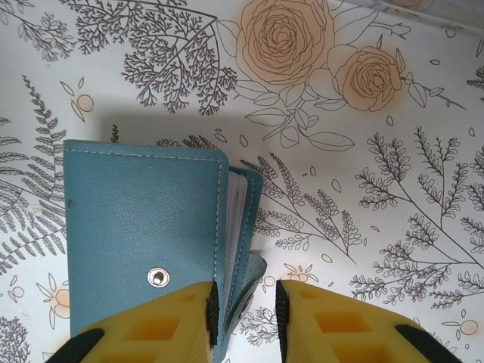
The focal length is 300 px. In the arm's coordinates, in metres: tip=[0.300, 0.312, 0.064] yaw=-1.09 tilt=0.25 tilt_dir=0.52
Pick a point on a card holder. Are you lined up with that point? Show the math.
Card holder: pixel (144, 227)
Going straight down, the gripper lands at: (247, 240)
Offset right in the image: about -0.040 m
Offset up in the image: about 0.015 m
Image right, in the arm's axes = (cos(yaw), sin(yaw)) = (cos(-1.09), sin(-1.09)) = (0.462, -0.887)
Image up, in the arm's axes = (-sin(yaw), cos(yaw)) = (0.887, 0.462)
Move = offset right * image right + offset up * image up = -0.040 * (0.462, -0.887) + 0.015 * (0.887, 0.462) = (-0.005, 0.042) m
Goal = tip + move = (0.300, 0.312) + (-0.005, 0.042) = (0.295, 0.354) m
Length of the move = sqrt((-0.005)^2 + 0.042^2) = 0.042 m
Lined up (within 0.02 m)? 0.042 >= 0.02, so no
